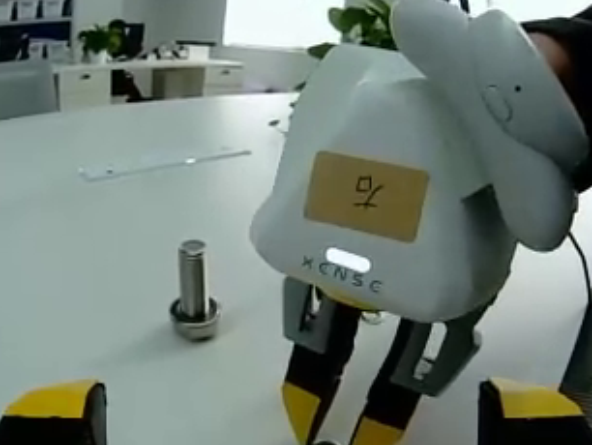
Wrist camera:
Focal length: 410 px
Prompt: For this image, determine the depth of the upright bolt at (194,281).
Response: 25.7 cm

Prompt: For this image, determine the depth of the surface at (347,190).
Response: 8.6 cm

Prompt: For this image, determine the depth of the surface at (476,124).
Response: 7.0 cm

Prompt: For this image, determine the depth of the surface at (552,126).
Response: 6.2 cm

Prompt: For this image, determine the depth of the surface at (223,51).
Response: 423.0 cm

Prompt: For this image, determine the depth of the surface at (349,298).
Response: 9.0 cm

